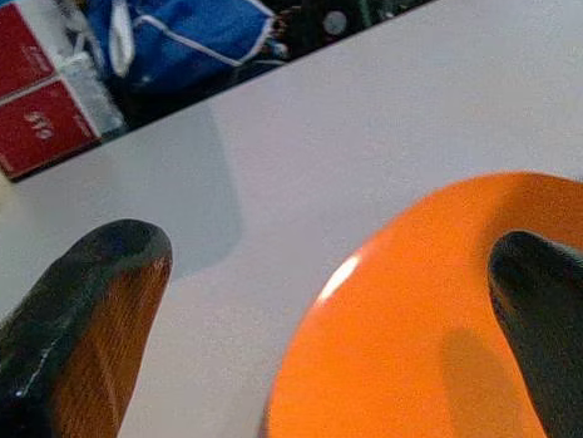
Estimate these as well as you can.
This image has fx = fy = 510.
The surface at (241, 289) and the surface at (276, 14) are 32.8 in apart.
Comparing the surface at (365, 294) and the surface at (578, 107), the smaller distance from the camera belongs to the surface at (365, 294).
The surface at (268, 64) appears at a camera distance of 33.6 in.
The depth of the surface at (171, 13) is 31.0 in.
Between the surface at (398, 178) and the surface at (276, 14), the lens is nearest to the surface at (398, 178).
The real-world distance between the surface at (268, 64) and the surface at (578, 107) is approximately 22.4 in.
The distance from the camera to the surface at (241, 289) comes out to 13.5 in.
